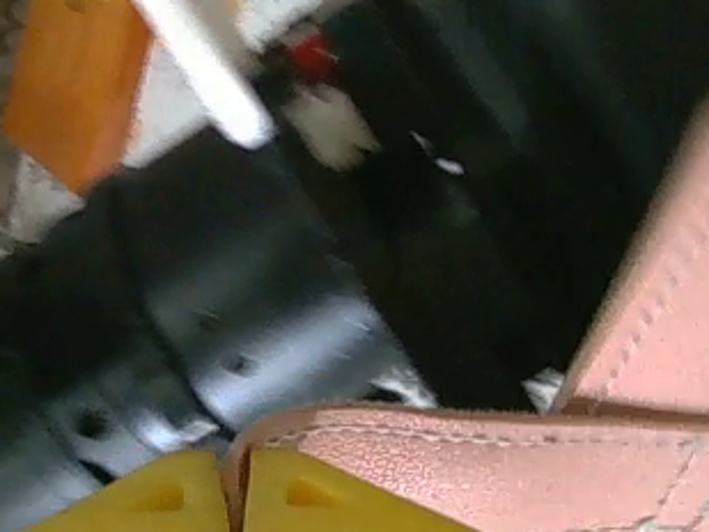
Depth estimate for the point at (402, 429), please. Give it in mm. 96
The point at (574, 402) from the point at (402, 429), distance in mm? 20
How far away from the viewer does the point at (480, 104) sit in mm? 117
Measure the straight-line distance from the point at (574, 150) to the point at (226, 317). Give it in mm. 57
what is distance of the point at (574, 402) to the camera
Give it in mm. 104
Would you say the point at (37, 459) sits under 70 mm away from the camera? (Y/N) N
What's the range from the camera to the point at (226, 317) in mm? 139
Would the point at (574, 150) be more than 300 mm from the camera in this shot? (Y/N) N
